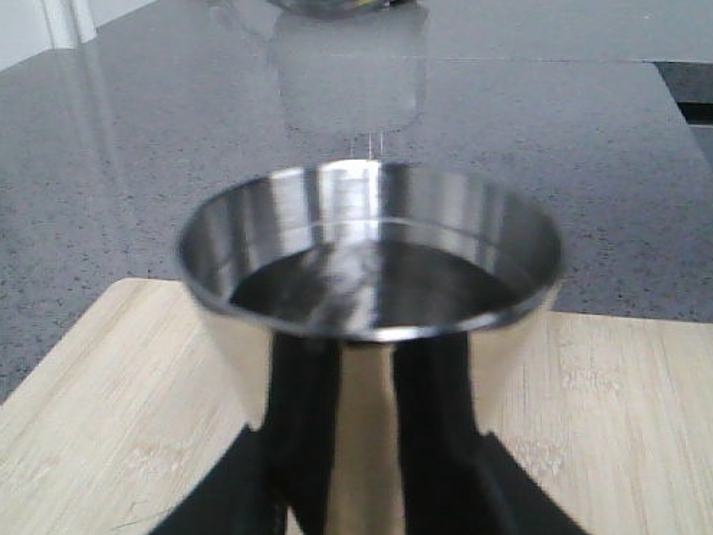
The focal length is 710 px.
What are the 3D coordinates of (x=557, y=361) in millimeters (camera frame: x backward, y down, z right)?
(-269, 36, 76)

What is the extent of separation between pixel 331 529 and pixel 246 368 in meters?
0.03

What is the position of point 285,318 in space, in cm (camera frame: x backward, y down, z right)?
(-10.2, 0.7, -1.0)

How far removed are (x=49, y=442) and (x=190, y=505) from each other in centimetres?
18.2

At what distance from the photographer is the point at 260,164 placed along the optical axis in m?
0.49

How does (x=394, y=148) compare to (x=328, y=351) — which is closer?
(x=328, y=351)

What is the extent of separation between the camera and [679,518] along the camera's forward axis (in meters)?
0.21

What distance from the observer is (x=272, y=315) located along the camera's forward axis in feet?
0.34

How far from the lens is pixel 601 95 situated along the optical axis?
59.1 centimetres

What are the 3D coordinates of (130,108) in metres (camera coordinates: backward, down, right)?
(-0.598, -0.133, -0.190)

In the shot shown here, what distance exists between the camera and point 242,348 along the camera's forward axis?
73 mm

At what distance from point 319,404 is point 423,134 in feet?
1.55

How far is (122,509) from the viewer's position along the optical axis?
8.55 inches

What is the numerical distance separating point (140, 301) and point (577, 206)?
0.26 meters

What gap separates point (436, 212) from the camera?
4.08 inches

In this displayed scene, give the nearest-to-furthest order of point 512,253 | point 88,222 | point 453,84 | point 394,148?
point 512,253, point 88,222, point 394,148, point 453,84

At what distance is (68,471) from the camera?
9.09 inches

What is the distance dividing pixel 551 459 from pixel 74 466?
6.03 inches

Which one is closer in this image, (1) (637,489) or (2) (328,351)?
(2) (328,351)

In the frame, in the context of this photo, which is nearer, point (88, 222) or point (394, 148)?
point (88, 222)

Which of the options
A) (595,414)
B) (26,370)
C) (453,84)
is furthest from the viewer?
(453,84)

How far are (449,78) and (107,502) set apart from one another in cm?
51.8

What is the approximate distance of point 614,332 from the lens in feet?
0.93
